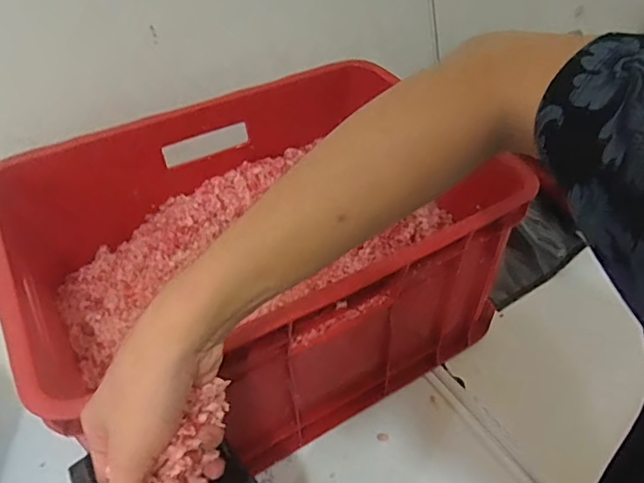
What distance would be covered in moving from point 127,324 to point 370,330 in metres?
0.288

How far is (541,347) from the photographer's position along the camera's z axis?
0.678 metres

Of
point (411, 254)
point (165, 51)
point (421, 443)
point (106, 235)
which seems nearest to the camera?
point (411, 254)

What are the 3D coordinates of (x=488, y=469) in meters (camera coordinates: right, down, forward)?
(0.192, 0.263, 0.592)

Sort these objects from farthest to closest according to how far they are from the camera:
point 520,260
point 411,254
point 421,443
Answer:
point 520,260
point 421,443
point 411,254

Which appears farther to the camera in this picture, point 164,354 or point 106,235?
point 106,235

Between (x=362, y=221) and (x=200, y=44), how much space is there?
80.3 centimetres

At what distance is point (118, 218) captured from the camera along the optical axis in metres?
0.690

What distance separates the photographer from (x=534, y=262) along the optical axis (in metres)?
0.770

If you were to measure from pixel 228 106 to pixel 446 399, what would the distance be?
1.507ft

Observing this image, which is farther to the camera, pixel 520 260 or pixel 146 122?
pixel 520 260

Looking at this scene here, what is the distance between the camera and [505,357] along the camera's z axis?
67.1 centimetres

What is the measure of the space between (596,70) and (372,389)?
17.43 inches

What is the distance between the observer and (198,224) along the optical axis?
67.5 centimetres

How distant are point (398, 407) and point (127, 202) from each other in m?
0.433

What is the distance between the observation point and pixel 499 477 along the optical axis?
0.586 metres

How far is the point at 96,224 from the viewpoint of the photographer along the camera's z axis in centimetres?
67.3

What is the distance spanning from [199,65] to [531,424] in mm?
846

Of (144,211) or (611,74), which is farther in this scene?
(144,211)

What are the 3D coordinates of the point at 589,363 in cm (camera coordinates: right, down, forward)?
(33.9, 15.5, 64.8)

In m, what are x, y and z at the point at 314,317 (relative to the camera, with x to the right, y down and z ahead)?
(-0.007, 0.067, 0.456)

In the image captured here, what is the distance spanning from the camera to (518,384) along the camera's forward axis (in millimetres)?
647

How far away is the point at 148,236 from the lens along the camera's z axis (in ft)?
2.232
